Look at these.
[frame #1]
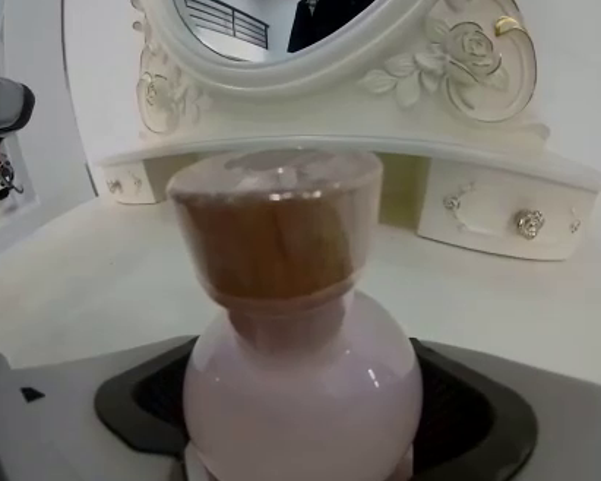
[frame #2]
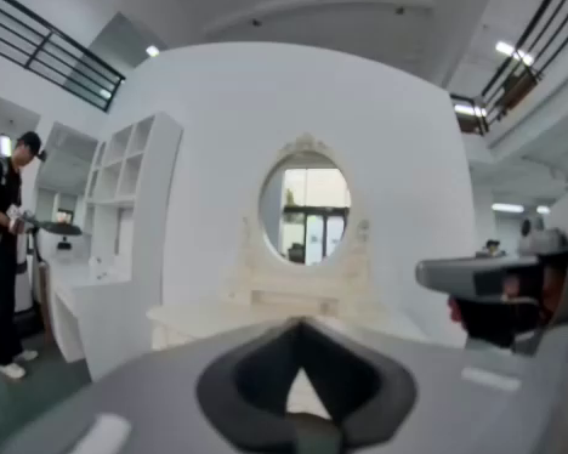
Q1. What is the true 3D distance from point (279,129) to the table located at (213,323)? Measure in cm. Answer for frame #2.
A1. 99.3

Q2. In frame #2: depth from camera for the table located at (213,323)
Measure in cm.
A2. 55.8

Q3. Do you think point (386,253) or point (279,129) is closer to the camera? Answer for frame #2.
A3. point (386,253)

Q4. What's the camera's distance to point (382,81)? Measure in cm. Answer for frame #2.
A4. 84.1

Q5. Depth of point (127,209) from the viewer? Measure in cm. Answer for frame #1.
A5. 32.3

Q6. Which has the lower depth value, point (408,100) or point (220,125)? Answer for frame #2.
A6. point (408,100)

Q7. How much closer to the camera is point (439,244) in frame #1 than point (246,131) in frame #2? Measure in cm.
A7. 85.0

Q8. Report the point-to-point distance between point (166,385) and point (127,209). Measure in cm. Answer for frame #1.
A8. 36.9

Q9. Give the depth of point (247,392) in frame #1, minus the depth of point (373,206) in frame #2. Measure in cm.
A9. -71.2

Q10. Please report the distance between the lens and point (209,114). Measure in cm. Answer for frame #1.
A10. 32.7

